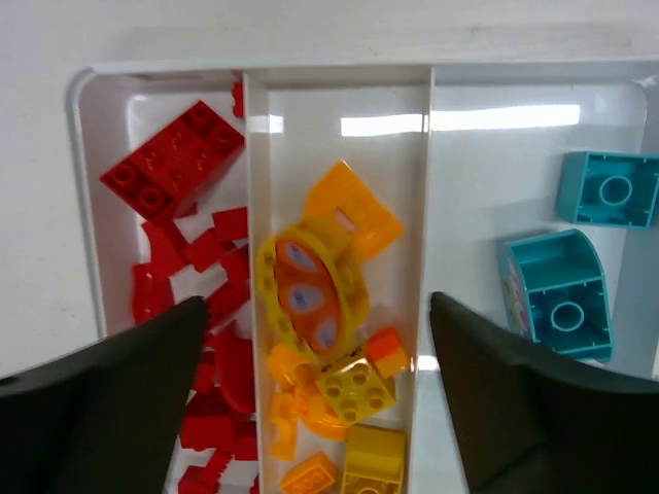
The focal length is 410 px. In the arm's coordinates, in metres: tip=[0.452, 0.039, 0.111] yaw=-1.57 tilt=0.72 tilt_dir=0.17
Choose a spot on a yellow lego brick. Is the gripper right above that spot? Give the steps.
Yellow lego brick: pixel (351, 385)
Spot straight below the gripper: (327, 286)
Error right in the image ~ 0.007 m
Error up in the image ~ -0.062 m
Image right, in the arm's axes = (cos(yaw), sin(yaw)) = (cos(-1.57), sin(-1.57)) = (0.001, -1.000)
Image up, in the arm's axes = (-sin(yaw), cos(yaw)) = (1.000, 0.001)
Move = error right * image right + error up * image up = 0.007 * (0.001, -1.000) + (-0.062) * (1.000, 0.001) = (-0.062, -0.007) m
New position = tip + move = (0.452, 0.039) + (-0.062, -0.007) = (0.390, 0.032) m
Length of the move = sqrt((-0.062)**2 + (-0.007)**2) = 0.062 m
Lined up (within 0.02 m)? 0.062 >= 0.02, so no
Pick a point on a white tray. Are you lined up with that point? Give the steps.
White tray: pixel (465, 174)
Spot straight below the gripper: (327, 286)
Error right in the image ~ 0.063 m
Error up in the image ~ 0.046 m
Image right, in the arm's axes = (cos(yaw), sin(yaw)) = (cos(-1.57), sin(-1.57)) = (0.001, -1.000)
Image up, in the arm's axes = (-sin(yaw), cos(yaw)) = (1.000, 0.001)
Move = error right * image right + error up * image up = 0.063 * (0.001, -1.000) + 0.046 * (1.000, 0.001) = (0.046, -0.063) m
New position = tip + move = (0.452, 0.039) + (0.046, -0.063) = (0.498, -0.024) m
Length of the move = sqrt(0.046**2 + (-0.063)**2) = 0.078 m
Lined up (within 0.02 m)? 0.078 >= 0.02, so no
